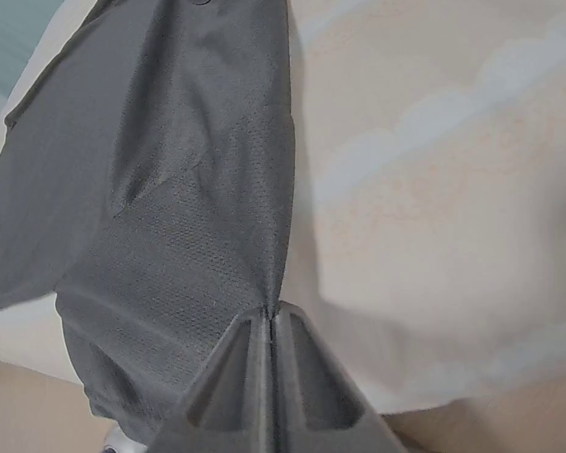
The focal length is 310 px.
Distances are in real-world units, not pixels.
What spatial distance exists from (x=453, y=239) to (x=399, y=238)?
0.048 ft

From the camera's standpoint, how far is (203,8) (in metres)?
0.177

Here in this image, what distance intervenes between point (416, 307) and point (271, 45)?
12.1 centimetres

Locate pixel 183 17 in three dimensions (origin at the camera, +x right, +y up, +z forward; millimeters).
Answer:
(-74, 150, 190)

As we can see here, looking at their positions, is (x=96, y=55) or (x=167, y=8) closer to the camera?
(x=167, y=8)

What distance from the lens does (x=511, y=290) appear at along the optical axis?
0.074m

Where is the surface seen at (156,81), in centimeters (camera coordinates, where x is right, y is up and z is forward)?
(-8.4, 9.3, 18.4)

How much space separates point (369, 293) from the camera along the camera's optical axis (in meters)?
0.092

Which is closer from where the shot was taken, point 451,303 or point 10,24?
point 451,303

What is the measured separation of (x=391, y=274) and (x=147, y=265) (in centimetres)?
10.1

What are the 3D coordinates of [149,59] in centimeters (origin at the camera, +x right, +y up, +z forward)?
(-9.3, 11.2, 18.5)

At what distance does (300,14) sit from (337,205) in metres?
0.103

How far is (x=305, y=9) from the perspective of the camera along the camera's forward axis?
0.437 ft

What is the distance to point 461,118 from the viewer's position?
0.277 feet

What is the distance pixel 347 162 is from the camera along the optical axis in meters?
0.102

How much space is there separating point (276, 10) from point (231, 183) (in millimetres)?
94

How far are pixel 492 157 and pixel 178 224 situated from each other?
0.117 m

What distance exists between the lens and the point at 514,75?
0.076m

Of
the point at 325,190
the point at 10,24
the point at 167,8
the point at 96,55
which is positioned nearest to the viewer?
the point at 325,190

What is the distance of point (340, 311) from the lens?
0.313 feet

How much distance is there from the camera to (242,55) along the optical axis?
14.0cm

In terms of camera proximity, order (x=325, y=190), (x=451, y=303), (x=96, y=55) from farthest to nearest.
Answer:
1. (x=96, y=55)
2. (x=325, y=190)
3. (x=451, y=303)
